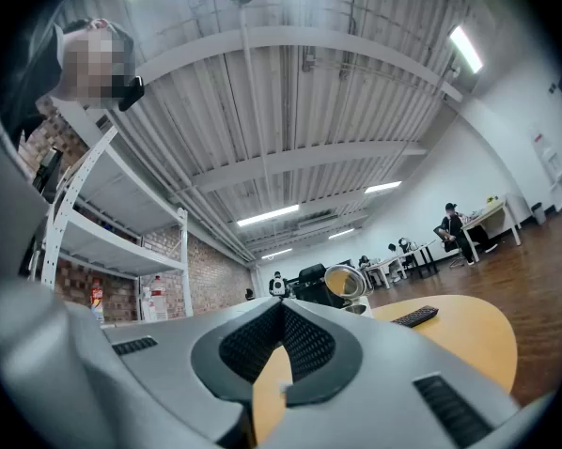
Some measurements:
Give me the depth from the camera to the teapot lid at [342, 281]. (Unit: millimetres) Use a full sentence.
The z-distance from the camera to the teapot lid at [342, 281] is 390 mm.
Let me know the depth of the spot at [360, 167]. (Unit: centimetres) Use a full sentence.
The camera is separated from the spot at [360, 167] by 281 cm.
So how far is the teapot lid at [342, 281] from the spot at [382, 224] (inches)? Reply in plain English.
Straight-line distance, the teapot lid at [342, 281] to the spot at [382, 224]: 193 in.
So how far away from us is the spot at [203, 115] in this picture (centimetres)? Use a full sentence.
Relative to the camera, the spot at [203, 115] sits at a depth of 128 cm.
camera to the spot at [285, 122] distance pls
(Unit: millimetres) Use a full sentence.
The spot at [285, 122] appears at a camera distance of 1669 mm.
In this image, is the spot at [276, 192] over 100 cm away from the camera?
yes
